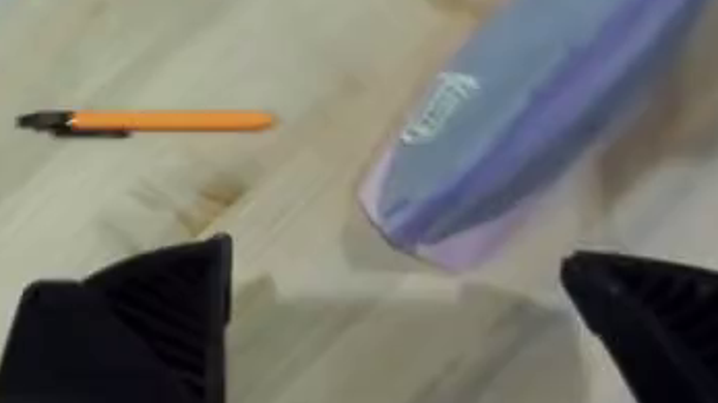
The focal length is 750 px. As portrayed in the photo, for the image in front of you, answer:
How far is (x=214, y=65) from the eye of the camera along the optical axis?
0.413m

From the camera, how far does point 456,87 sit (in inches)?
13.46

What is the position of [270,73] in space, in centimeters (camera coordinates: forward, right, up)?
(41.4, -4.9, 7.1)

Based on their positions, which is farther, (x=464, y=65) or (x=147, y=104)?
(x=147, y=104)

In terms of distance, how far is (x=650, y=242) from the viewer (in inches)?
16.12

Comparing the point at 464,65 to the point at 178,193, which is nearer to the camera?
the point at 464,65

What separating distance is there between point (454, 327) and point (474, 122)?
0.121 metres

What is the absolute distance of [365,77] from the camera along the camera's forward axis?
41.6 centimetres

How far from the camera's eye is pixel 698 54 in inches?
16.82

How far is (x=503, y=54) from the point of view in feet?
1.102

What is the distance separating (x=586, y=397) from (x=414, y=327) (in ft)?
0.289

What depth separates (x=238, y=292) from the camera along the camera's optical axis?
1.292ft

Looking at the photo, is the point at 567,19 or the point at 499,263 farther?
the point at 499,263

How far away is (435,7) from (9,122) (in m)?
0.247

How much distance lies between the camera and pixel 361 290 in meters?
0.398

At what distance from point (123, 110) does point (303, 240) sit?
0.408 feet

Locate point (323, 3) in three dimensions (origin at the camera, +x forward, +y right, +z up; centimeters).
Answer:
(42.2, -2.0, 11.1)

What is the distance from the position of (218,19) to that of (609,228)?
235mm

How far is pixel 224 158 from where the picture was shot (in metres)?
0.405

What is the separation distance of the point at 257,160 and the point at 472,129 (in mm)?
129

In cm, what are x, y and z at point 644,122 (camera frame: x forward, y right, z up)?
(42.0, 14.5, 4.1)
